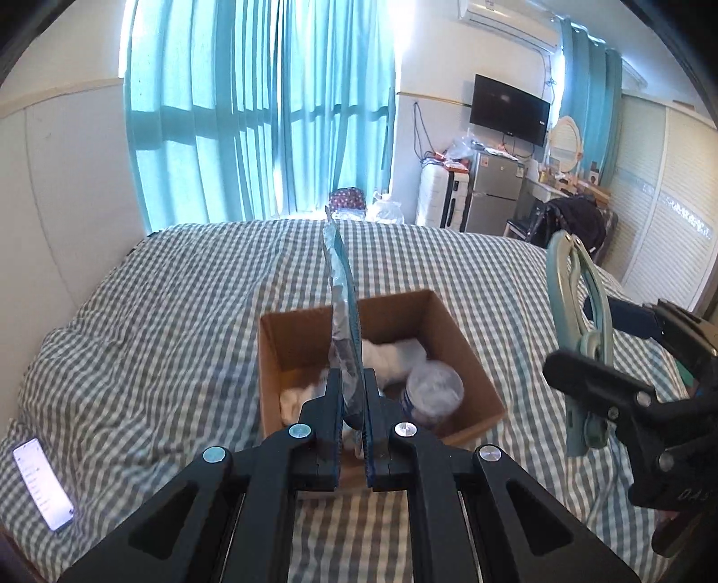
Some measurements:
[request] Guess how far the bed at x=157, y=314 is from the lens. Measure in inches. Round it. Digits only.
[reply] 16
[request] Estimate depth: the cardboard box at x=444, y=336. Measure in inches. Round it. Digits only.
[reply] 12
[request] Which is the closer of the two, point x=474, y=281 or point x=453, y=245?
[reply] point x=474, y=281
